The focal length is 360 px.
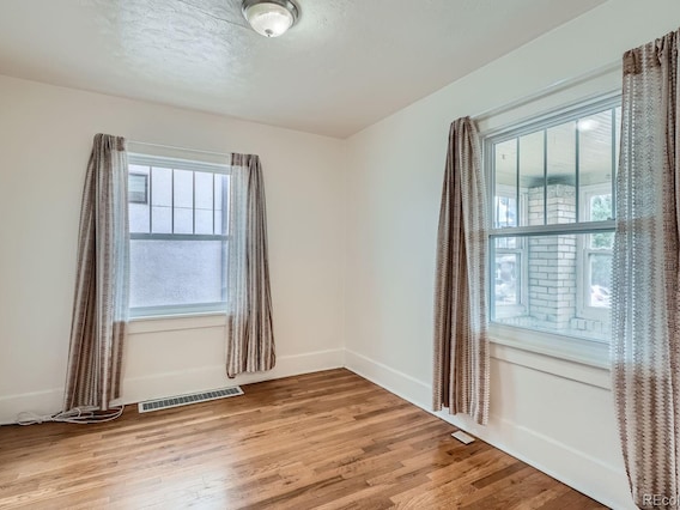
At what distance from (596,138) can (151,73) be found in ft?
9.66

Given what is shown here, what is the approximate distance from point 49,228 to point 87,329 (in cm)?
85

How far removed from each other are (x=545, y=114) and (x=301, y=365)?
122 inches

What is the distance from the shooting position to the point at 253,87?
2796 mm

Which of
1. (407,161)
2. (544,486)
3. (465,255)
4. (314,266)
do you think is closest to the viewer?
(544,486)

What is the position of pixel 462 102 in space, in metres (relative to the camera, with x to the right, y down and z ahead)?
(0.91, -1.13, 2.65)

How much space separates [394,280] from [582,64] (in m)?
2.05

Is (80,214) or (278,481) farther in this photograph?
(80,214)

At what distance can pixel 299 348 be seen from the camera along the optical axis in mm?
3841

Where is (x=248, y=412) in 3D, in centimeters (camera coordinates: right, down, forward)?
(-75, 128, 289)

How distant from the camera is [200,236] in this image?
11.1 ft

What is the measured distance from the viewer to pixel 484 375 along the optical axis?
7.73 ft

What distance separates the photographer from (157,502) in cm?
181

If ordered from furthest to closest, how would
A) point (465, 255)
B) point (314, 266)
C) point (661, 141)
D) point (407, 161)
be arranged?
1. point (314, 266)
2. point (407, 161)
3. point (465, 255)
4. point (661, 141)

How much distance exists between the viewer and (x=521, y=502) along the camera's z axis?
186 cm

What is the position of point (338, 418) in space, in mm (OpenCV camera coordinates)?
(-16, 1276, 2785)

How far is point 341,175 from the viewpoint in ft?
13.5

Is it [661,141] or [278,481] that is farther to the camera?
[278,481]

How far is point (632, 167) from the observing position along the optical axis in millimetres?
1700

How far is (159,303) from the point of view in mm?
3232

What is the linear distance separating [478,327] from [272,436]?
1.61 metres

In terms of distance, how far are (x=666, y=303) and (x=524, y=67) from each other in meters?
1.57

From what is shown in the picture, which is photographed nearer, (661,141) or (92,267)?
(661,141)
